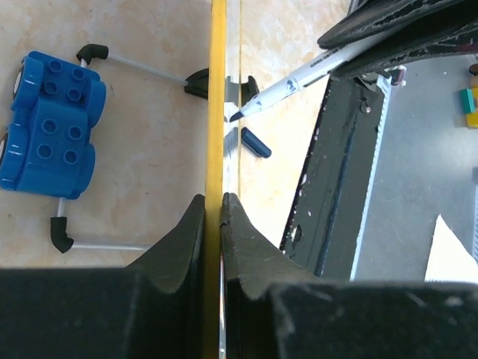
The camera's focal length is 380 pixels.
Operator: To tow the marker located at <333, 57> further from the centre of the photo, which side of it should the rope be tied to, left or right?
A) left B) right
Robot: B
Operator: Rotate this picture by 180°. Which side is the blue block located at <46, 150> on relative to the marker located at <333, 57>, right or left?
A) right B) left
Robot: A
